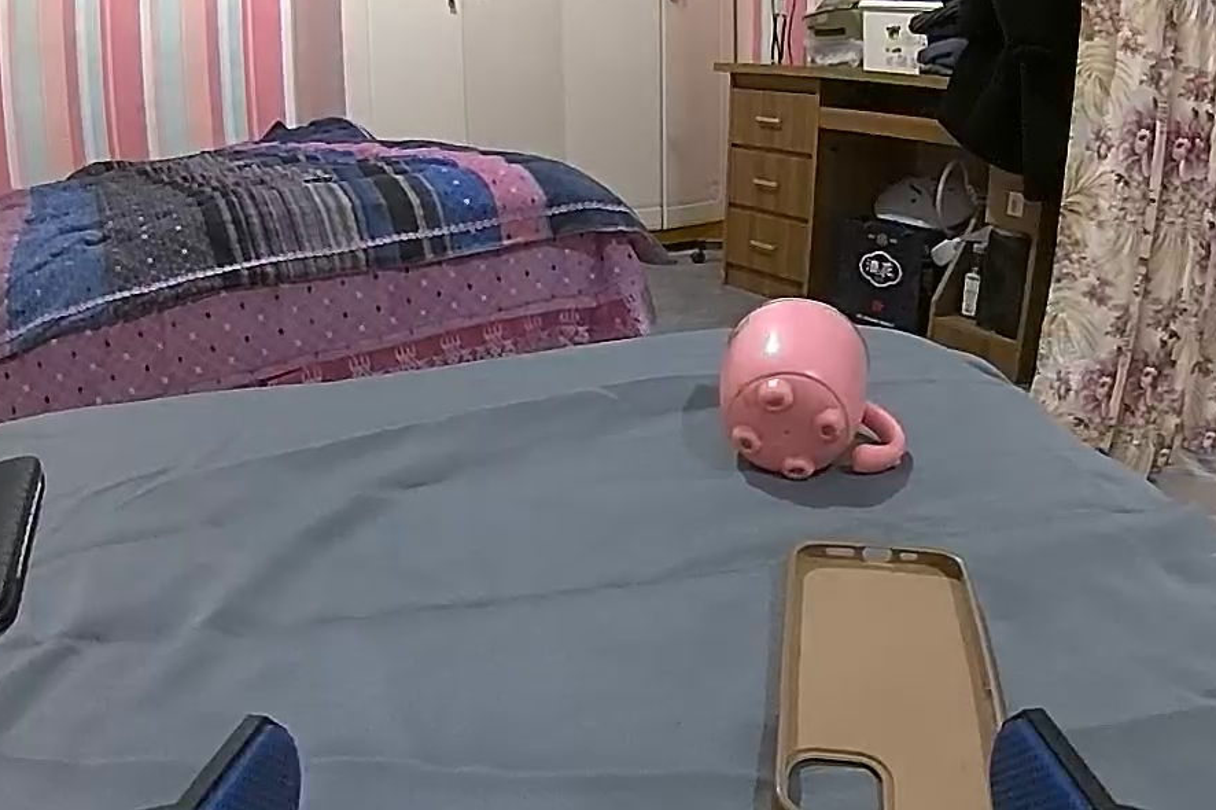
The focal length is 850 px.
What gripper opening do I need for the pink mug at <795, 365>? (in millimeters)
78
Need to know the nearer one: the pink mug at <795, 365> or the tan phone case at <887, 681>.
tan phone case
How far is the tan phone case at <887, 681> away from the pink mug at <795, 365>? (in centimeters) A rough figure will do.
17
